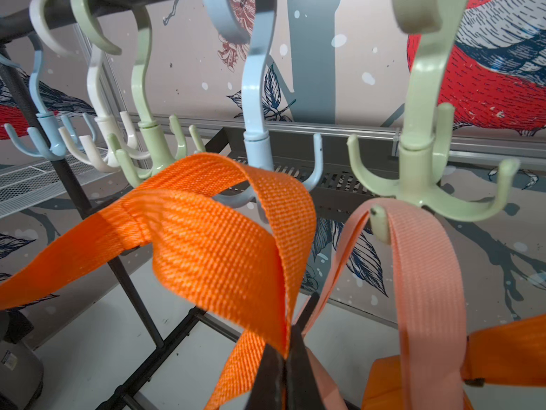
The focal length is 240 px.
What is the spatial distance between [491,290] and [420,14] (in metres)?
0.56

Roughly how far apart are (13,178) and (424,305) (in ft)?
2.53

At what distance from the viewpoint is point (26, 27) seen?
0.707 feet

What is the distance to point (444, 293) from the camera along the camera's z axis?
0.371 ft

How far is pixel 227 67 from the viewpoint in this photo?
50.7cm

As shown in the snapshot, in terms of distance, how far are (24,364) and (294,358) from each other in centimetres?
65.8

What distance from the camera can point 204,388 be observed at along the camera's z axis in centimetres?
48.7

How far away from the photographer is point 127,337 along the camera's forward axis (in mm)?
594

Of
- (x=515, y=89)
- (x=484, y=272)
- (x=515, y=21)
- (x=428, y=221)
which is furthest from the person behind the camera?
(x=484, y=272)

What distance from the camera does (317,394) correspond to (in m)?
0.06

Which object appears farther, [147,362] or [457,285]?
[147,362]

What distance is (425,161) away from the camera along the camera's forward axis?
117mm

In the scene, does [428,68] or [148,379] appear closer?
[428,68]

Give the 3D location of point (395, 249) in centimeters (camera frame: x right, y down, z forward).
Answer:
(5.9, 2.0, 11.1)

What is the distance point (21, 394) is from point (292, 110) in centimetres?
70.6

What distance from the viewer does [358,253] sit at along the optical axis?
55.9 cm

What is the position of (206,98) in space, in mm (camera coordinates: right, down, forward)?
(-157, -236, 566)

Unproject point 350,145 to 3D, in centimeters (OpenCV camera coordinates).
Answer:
(5.0, -3.6, 14.8)

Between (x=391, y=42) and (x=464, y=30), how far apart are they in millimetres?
91

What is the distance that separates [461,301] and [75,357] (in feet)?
2.51

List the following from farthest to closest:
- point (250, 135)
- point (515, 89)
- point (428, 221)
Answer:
point (515, 89), point (250, 135), point (428, 221)

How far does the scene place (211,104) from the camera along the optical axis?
1.867 ft
